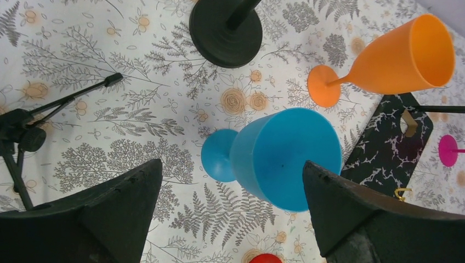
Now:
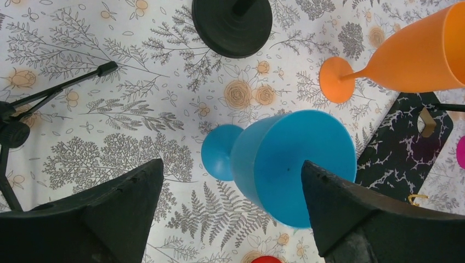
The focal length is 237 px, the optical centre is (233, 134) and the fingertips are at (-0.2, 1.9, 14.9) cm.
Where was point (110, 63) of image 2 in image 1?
[116, 75]
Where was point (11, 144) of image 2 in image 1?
[30, 148]
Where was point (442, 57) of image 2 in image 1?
[411, 61]
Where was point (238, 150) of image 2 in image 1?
[235, 150]
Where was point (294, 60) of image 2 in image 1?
[284, 69]
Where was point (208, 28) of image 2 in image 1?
[205, 41]
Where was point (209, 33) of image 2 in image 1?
[205, 46]
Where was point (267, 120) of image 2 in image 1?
[260, 120]
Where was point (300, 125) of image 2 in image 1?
[290, 123]
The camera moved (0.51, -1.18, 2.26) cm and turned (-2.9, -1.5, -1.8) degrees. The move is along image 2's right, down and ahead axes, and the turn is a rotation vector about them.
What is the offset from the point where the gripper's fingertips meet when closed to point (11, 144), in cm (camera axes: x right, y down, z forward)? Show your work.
Same point in image 1: (30, 148)
Lens distortion: small
Without the rotation = (30, 148) rotated by (2.9, 1.5, 1.8) degrees = (41, 130)
Parallax in x = 41 - 11 = 30 px
Pixels from centre = 41 - 233 = -192 px
Depth = (focal length * move right - pixels from centre * move ahead) / parallax = (237 * 0.51 - (-192) * 2.26) / 30 = (120.87 - (-433.92)) / 30 = 554.79 / 30 = 18.5 cm
Right of the camera: about -17.6 cm
Down from the camera: about 0.9 cm
Offset = (right, down, depth) - fingertips = (-17.6, 0.9, 18.5) - (-0.2, 1.9, 14.9) = (-17.4, -1.0, 3.6) cm
If I closed now, would that point be between the fingertips? no
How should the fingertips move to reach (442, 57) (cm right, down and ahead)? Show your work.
Same point in image 1: (411, 61)
Lens distortion: small
Without the rotation = (411, 61) rotated by (2.9, 1.5, 1.8) degrees = (427, 52)
Parallax in x = 427 - 442 = -15 px
Pixels from centre = 427 - 233 = 194 px
Depth = (focal length * move right - pixels from centre * move ahead) / parallax = (237 * 0.51 - 194 * 2.26) / (-15) = (120.87 - 438.44) / (-15) = -317.57 / (-15) = 21.2 cm
Right of the camera: about 19.0 cm
Down from the camera: about -7.0 cm
Offset = (right, down, depth) - fingertips = (19.0, -7.0, 21.2) - (-0.2, 1.9, 14.9) = (19.2, -8.9, 6.3) cm
If I closed now, would that point be between the fingertips? no
